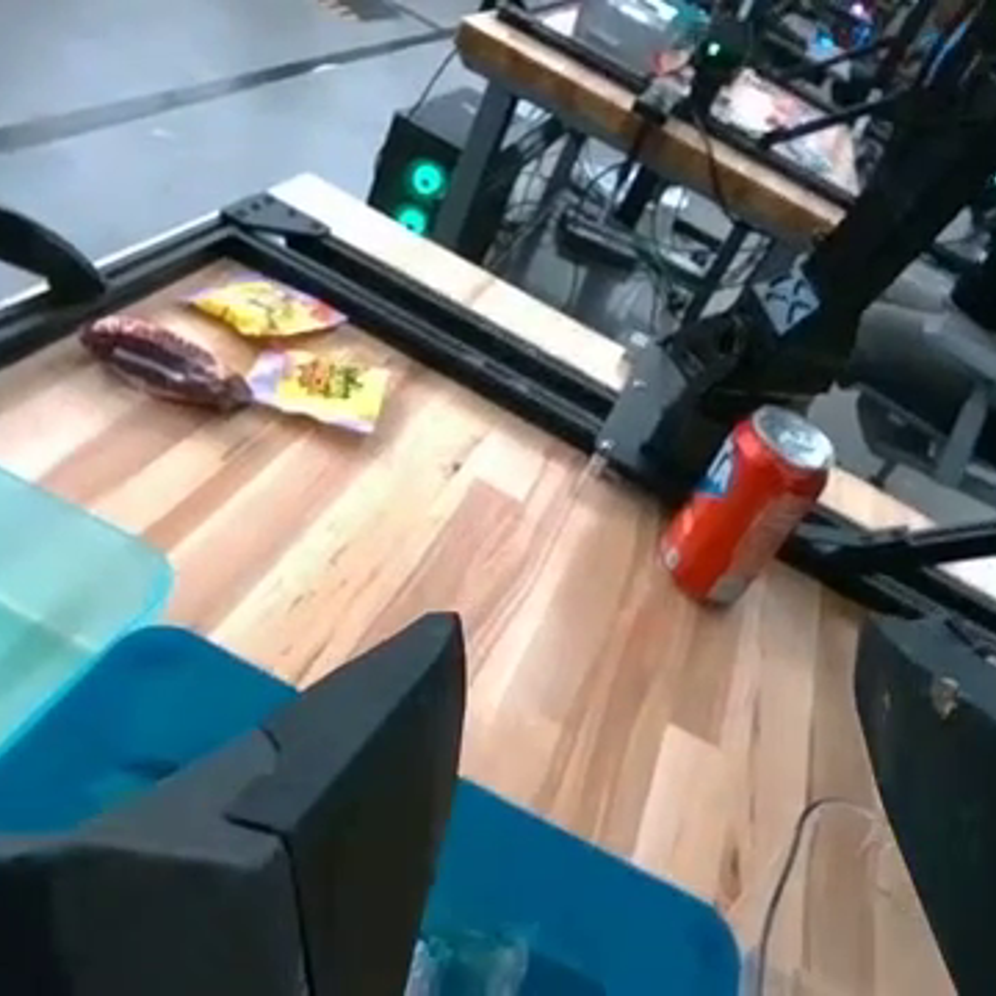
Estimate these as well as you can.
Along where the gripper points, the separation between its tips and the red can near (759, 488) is 15.9 in.
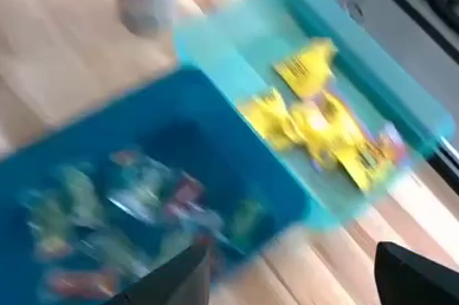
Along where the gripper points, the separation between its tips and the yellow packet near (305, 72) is 14.4 in.
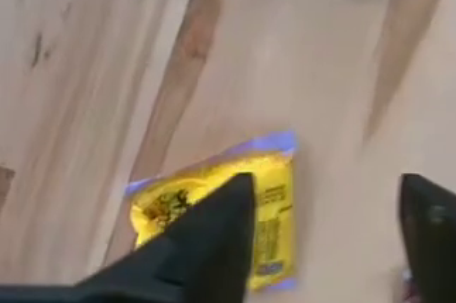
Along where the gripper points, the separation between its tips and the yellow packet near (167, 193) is 3.0 in.
